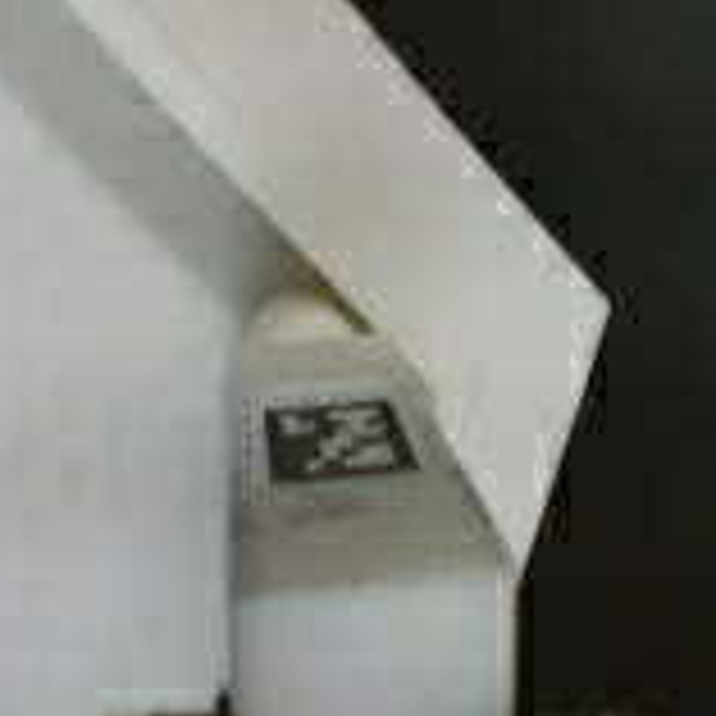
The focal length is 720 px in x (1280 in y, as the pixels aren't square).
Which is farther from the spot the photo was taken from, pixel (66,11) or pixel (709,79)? pixel (709,79)
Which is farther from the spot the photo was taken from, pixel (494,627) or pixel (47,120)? pixel (47,120)
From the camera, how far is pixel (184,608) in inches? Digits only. 6.6
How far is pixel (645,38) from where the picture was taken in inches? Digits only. 7.0
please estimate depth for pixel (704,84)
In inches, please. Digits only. 7.1
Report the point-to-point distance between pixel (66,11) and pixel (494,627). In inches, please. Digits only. 4.8
